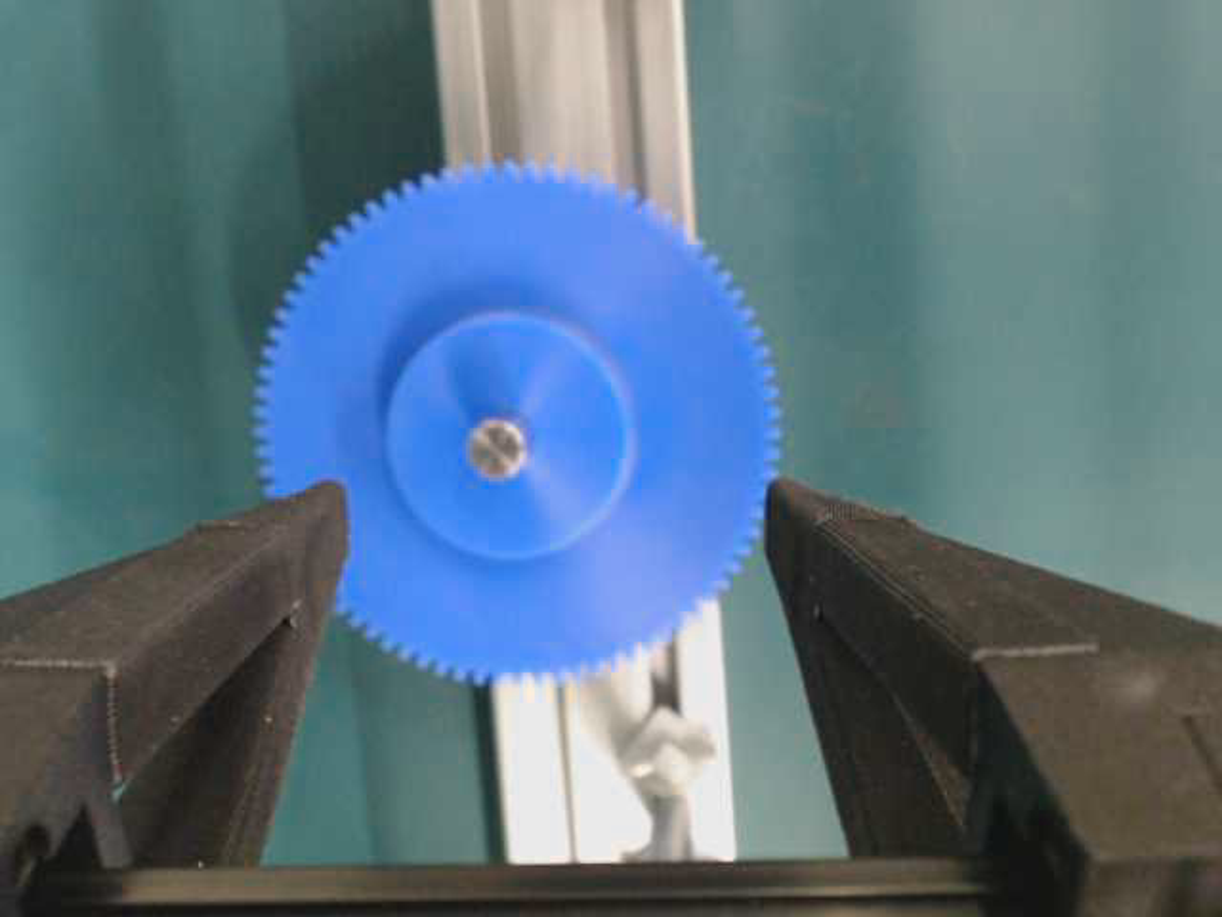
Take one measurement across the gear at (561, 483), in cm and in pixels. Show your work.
Actual size ≈ 12.1 cm
Endpoints: (380, 199), (661, 639)
Apparent size = √((661 − 380)² + (639 − 199)²) = 522 px
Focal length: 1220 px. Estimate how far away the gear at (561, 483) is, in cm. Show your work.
Distance = focal length × actual size / apparent size = 1220 × 12.1 / 522 = 28.3 cm
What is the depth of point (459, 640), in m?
0.288
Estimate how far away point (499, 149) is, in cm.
29.6
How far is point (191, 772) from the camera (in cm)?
13.0
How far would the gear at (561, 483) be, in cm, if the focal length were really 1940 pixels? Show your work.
Distance = focal length × actual size / apparent size = 1940 × 12.1 / 522 = 45.0 cm
